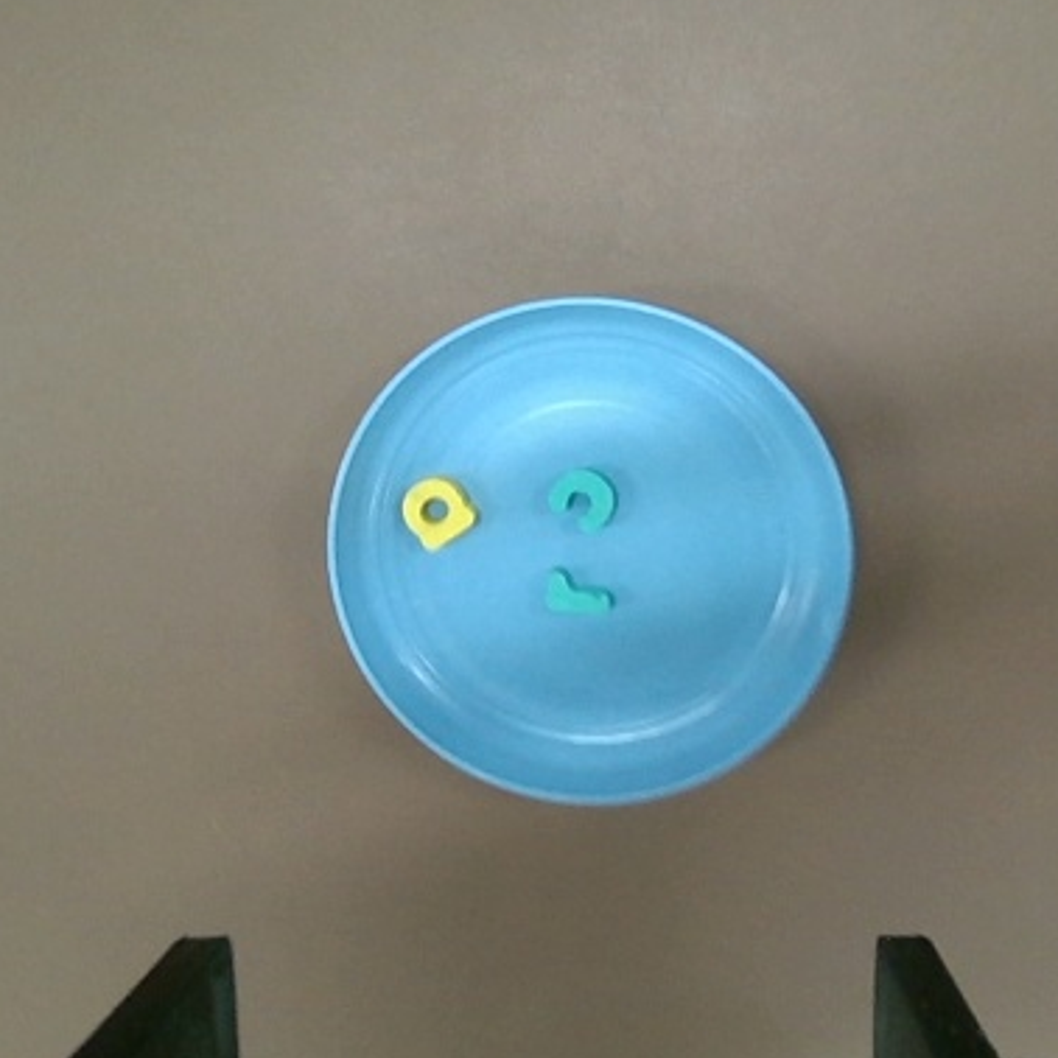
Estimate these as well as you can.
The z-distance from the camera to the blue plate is 43.6 cm.
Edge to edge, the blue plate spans 19.7 cm.
